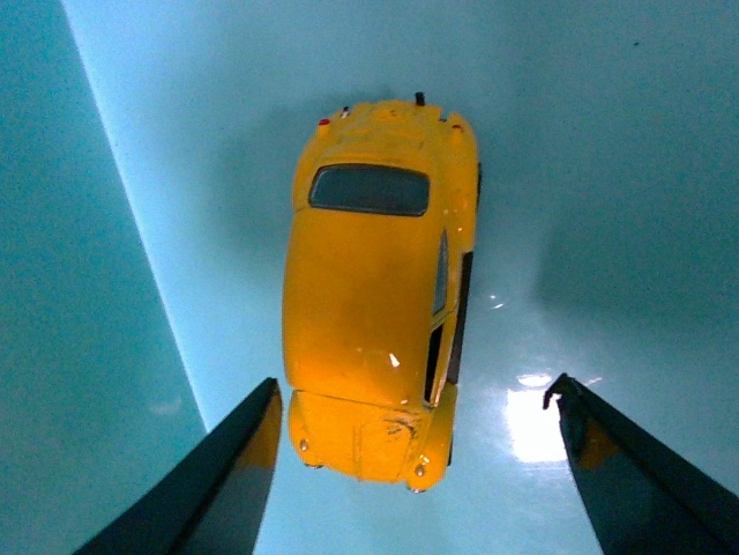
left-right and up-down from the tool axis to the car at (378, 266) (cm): left 0.7, then up 2.6
